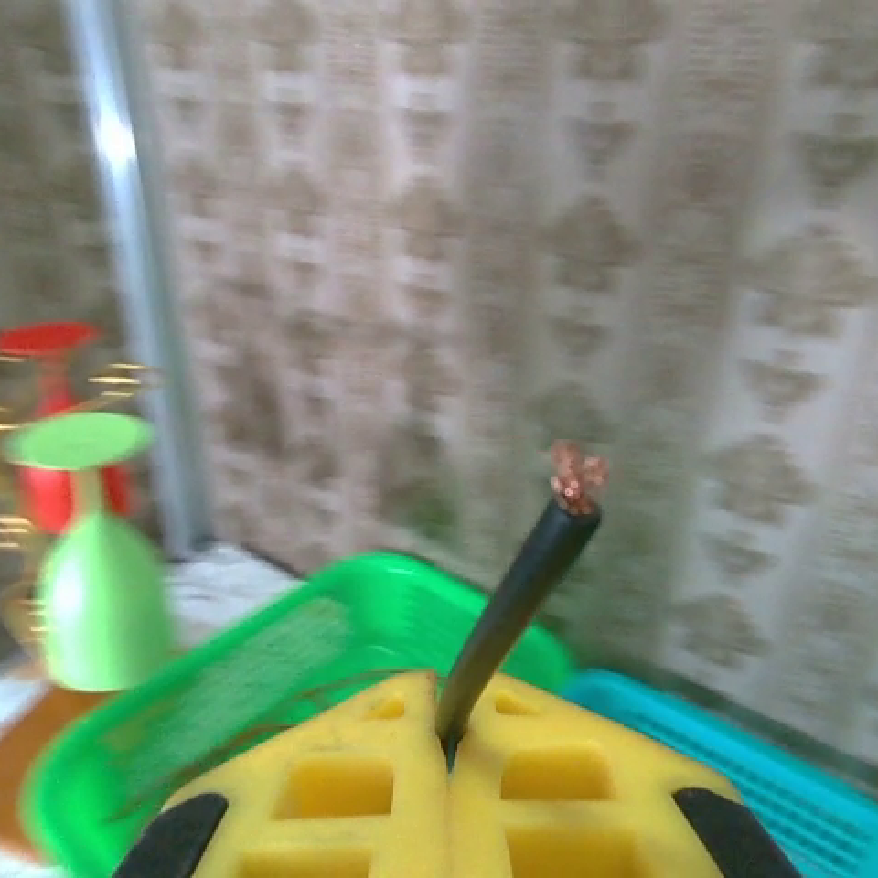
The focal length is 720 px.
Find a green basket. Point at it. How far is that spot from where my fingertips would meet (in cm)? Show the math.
Where the fingertips would meet: at (447, 710), depth: about 9.3 cm
Green basket: at (374, 613), depth: about 72.7 cm
Forward = object depth - fingertip depth = 72.7 - 9.3 = 63.4 cm
Right of the fingertips: about -6.7 cm
Down from the fingertips: about 14.3 cm
Total distance = sqrt(forward^2 + right^2 + down^2) = sqrt(63.4^2 + (-6.7)^2 + 14.3^2) = 65.3 cm
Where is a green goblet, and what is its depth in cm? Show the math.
Location: (101, 604)
Edge pixels: (75, 414), (108, 690)
Apparent span = sqrt((108 - 75)^2 + (690 - 414)^2) = 278 px
Physical span: about 18.2 cm
Distance = focal length * physical span / apparent span = 720 * 18.2 / 278 = 47.1 cm
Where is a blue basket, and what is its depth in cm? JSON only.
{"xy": [833, 831], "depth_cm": 48.4}
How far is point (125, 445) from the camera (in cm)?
43.0
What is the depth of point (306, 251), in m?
0.654
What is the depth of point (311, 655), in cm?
69.6
